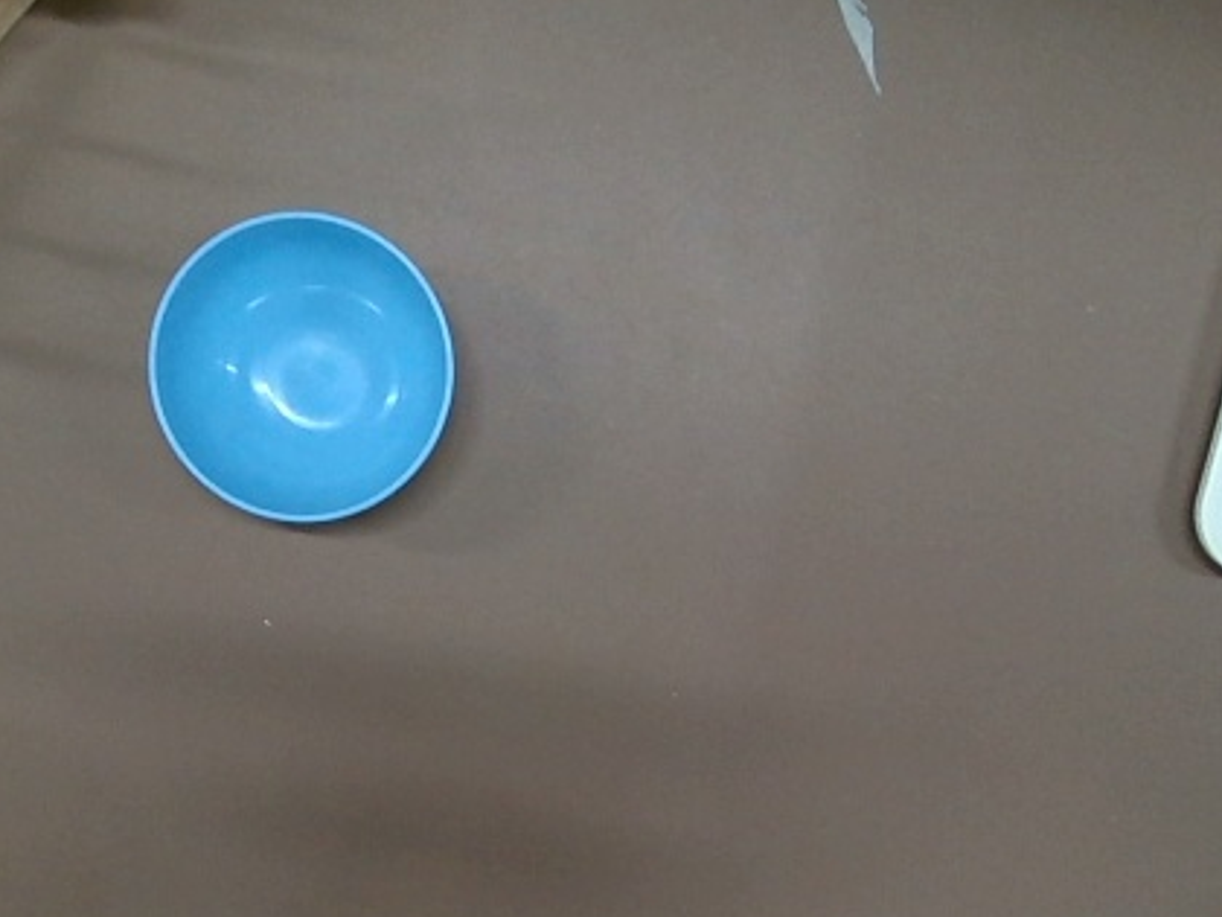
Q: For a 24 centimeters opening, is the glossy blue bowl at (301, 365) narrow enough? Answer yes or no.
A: yes
